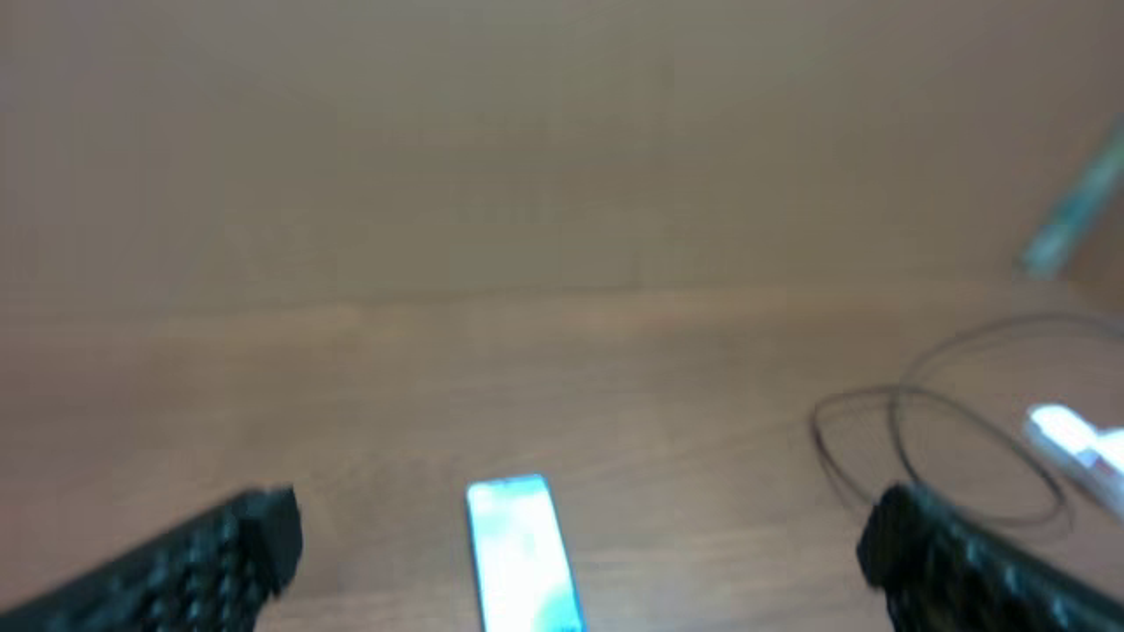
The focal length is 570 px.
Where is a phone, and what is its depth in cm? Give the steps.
Location: (524, 578)
Opposite edges: (476, 563), (563, 551)
Apparent size = sqrt((563 - 476)**2 + (563 - 551)**2) = 88 px
Real size ~ 7.2 cm
Depth = focal length * real size / apparent size = 570 * 7.2 / 88 = 46.6 cm
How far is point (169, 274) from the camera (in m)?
0.646
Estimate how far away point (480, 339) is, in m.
0.698
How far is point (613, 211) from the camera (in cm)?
72.6
